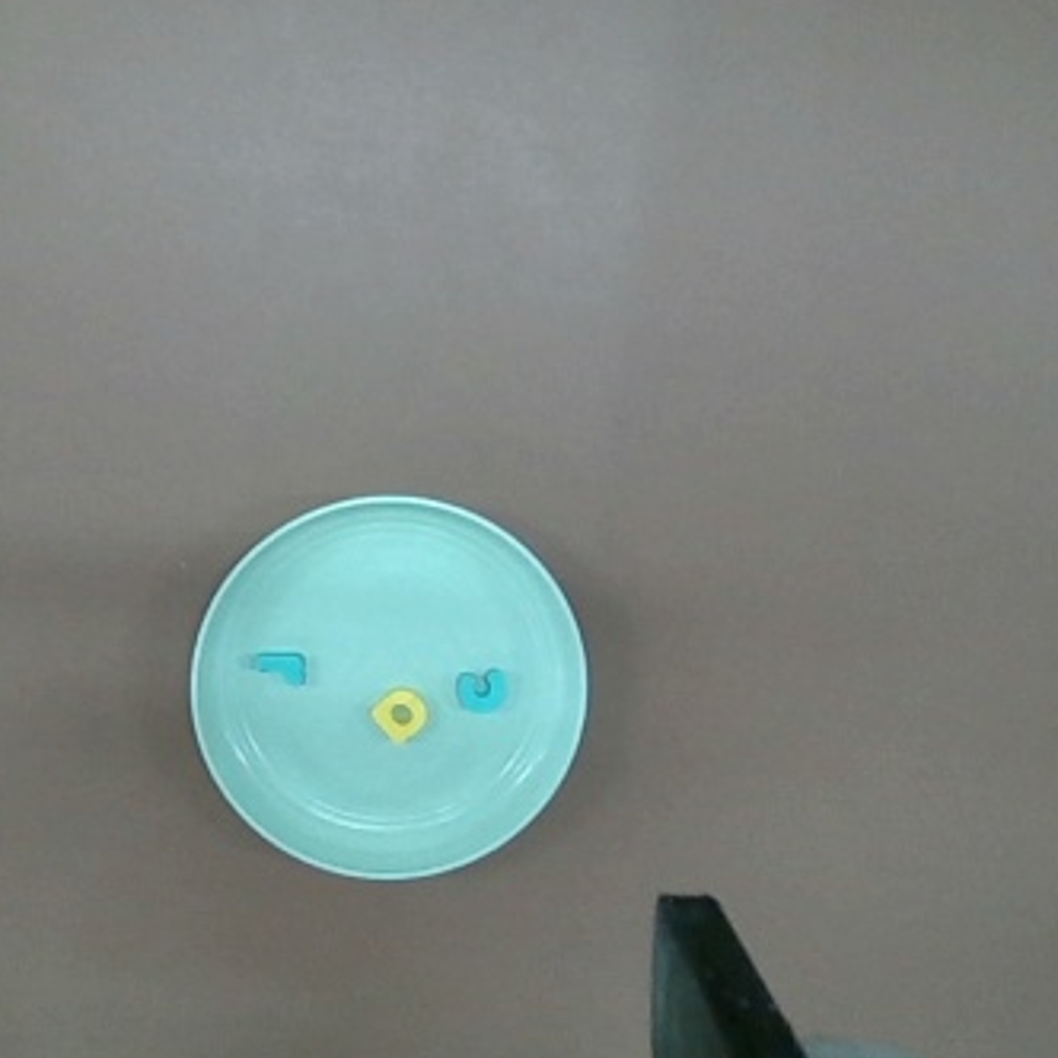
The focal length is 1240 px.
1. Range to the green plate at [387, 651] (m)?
0.635m
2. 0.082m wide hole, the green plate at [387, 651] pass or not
nope
